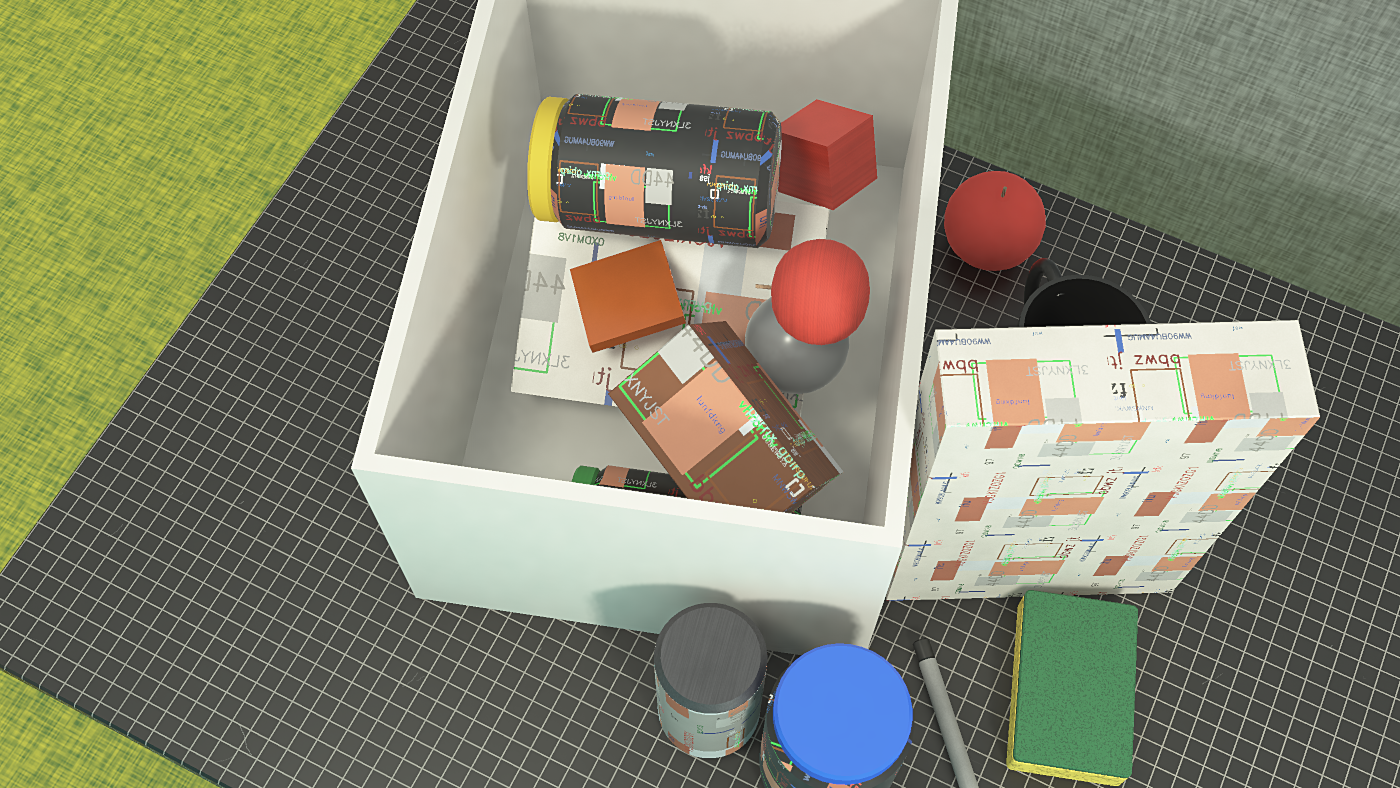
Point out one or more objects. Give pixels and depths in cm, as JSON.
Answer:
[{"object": "can", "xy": [709, 679], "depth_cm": 90.2}, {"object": "box", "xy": [1092, 453], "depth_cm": 83.6}]

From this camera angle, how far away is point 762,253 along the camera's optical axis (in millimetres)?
1040

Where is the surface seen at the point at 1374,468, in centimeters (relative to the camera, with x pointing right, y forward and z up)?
(46.9, 109.4, -5.2)

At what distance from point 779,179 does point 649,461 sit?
21.4 centimetres

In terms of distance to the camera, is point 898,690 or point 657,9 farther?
point 657,9

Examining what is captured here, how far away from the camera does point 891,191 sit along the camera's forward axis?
3.900ft

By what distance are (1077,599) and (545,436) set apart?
0.377 metres

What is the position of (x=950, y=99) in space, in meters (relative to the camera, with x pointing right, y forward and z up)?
(0.243, 1.527, 0.286)

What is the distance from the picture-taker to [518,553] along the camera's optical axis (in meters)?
0.937

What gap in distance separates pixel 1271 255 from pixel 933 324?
526mm

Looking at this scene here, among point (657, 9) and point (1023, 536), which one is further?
point (657, 9)

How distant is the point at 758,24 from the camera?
107.3cm

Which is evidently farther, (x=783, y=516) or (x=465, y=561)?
(x=465, y=561)

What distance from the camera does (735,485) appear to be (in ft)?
3.012

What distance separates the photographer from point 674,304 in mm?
1009

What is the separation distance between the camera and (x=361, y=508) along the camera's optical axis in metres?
1.079

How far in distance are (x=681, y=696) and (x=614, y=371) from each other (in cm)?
24.4

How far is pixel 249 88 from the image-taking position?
2070 mm
